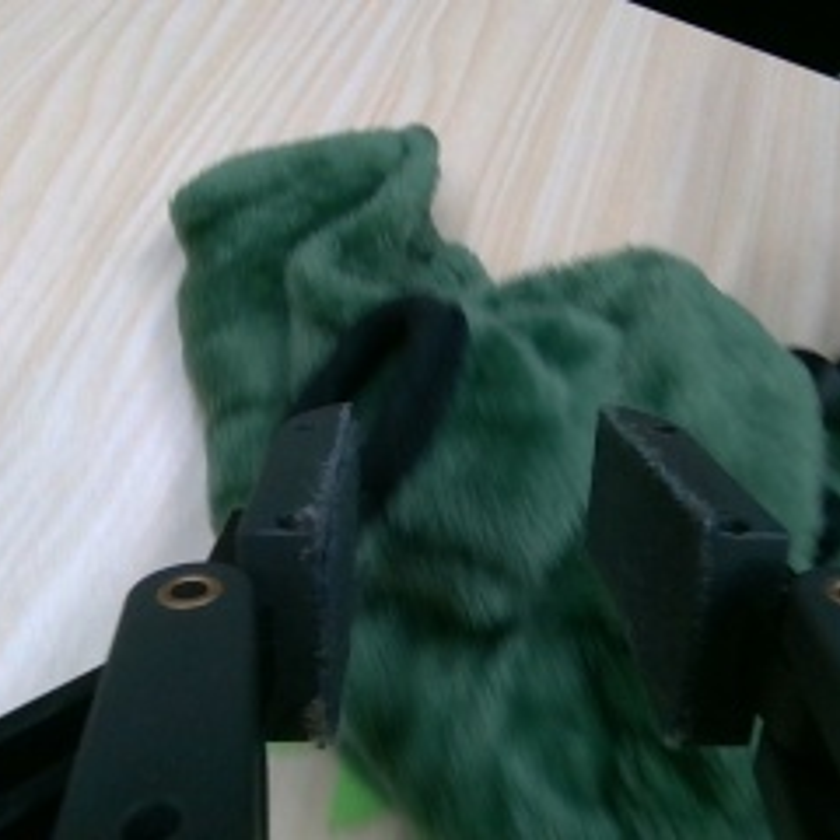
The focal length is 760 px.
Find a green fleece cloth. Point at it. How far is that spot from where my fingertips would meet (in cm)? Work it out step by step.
Where the fingertips would meet: at (474, 470), depth ≈ 11.4 cm
Green fleece cloth: at (498, 729), depth ≈ 14.5 cm
Ahead = object depth − fingertip depth = 14.5 − 11.4 = 3.1 cm
Right of the fingertips ≈ 0.7 cm
Down from the fingertips ≈ 5.2 cm
Total distance = √(ahead² + right² + down²) = √(3.1² + 0.7² + 5.2²) = 6.1 cm
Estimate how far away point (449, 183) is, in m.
0.25
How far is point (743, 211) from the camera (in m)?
0.27
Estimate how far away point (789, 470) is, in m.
0.16
